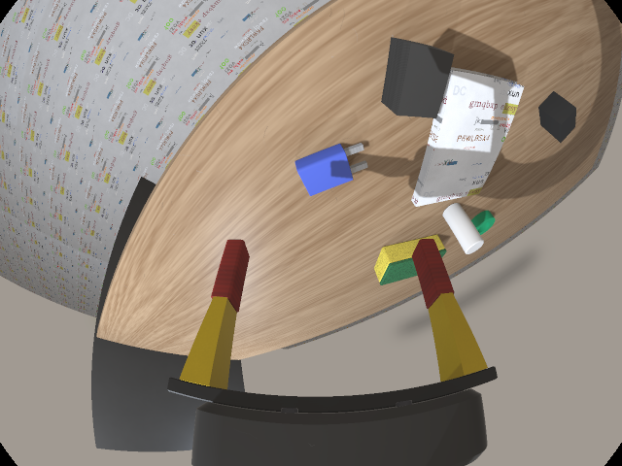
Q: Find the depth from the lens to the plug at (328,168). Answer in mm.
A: 199 millimetres
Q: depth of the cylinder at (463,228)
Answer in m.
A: 0.288 metres
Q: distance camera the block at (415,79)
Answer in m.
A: 0.130 metres
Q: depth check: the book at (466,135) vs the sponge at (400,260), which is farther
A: the sponge
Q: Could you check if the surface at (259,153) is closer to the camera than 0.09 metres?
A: nope
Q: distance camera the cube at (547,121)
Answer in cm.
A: 17.7 centimetres
